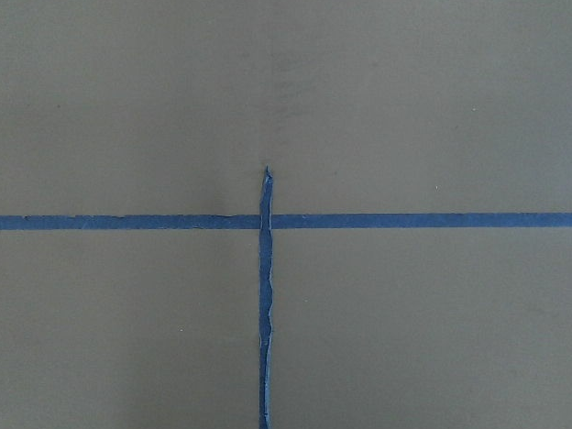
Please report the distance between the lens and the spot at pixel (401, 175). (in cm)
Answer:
Roughly 29.9 cm from the viewpoint.
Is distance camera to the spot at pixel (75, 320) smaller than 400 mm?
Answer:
Yep
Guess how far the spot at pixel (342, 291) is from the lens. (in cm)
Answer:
Close to 29.6 cm.
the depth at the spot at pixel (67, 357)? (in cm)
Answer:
The depth is 29.3 cm.
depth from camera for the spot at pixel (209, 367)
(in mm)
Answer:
Estimated at 294 mm.
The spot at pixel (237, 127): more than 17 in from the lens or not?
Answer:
Nope
